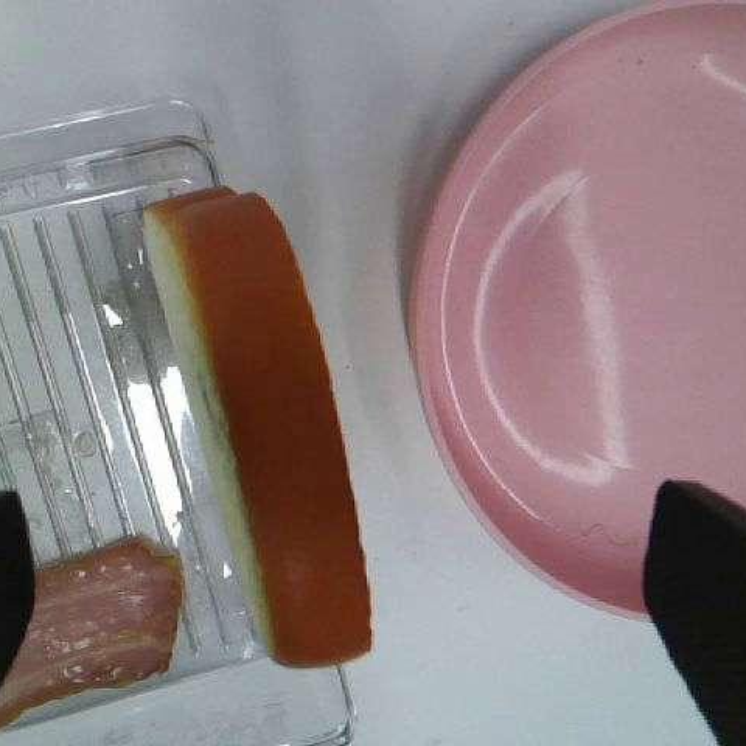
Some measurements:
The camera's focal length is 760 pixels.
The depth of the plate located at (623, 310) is 27.8 centimetres.
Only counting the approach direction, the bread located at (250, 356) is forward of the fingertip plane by 1.6 centimetres.
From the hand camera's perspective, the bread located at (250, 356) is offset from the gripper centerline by 2.5 centimetres up.
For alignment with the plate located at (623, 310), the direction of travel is right.
